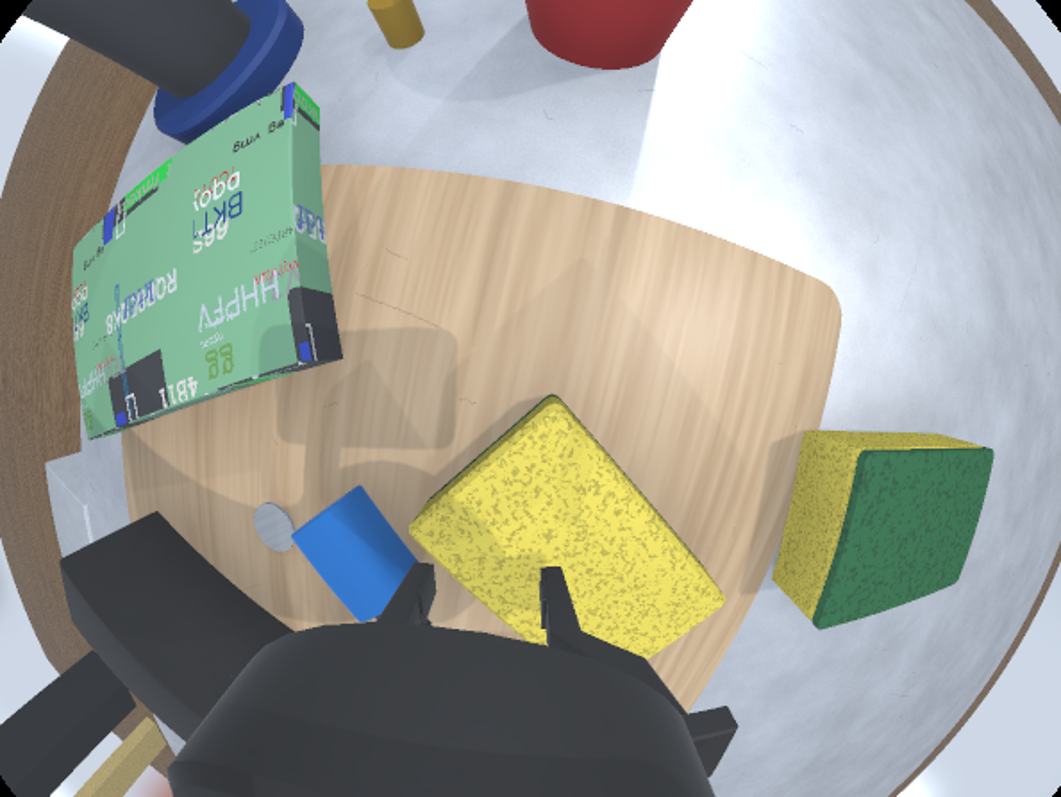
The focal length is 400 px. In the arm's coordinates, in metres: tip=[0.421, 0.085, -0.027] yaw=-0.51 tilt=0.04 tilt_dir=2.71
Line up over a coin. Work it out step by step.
Coin: pixel (274, 526)
Where the gripper would land: (491, 561)
Offset right in the picture ≈ -0.098 m
Offset up in the picture ≈ -0.009 m (as if seen from straight overhead; perspective puts the point's pixel above the landing spot)
Picture right, in the arm's axes = (cos(yaw), sin(yaw)) = (cos(-0.51), sin(-0.51)) = (0.873, -0.488)
Picture up, in the arm's axes = (-sin(yaw), cos(yaw)) = (0.488, 0.873)
Move = offset right · picture right + offset up · picture up = -0.098 · (0.873, -0.488) + (-0.009) · (0.488, 0.873) = (-0.090, 0.040) m
Target = tip + move = (0.421, 0.085) + (-0.090, 0.040) = (0.331, 0.125) m
Length of the move = √((-0.090)² + 0.040²) = 0.098 m
Lined up before moving (within 0.02 m)? 0.098 ≥ 0.02, so no
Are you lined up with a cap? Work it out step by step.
Cap: pixel (397, 16)
Where the gripper would land: (491, 561)
Offset right in the picture ≈ -0.042 m
Offset up in the picture ≈ 0.196 m
Picture right, in the arm's axes = (cos(yaw), sin(yaw)) = (cos(-0.51), sin(-0.51)) = (0.873, -0.488)
Picture up, in the arm's axes = (-sin(yaw), cos(yaw)) = (0.488, 0.873)
Move = offset right · picture right + offset up · picture up = -0.042 · (0.873, -0.488) + 0.196 · (0.488, 0.873) = (0.059, 0.192) m
Target = tip + move = (0.421, 0.085) + (0.059, 0.192) = (0.480, 0.277) m
Length of the move = √(0.059² + 0.192²) = 0.201 m
Lined up (within 0.02 m)? 0.201 ≥ 0.02, so no
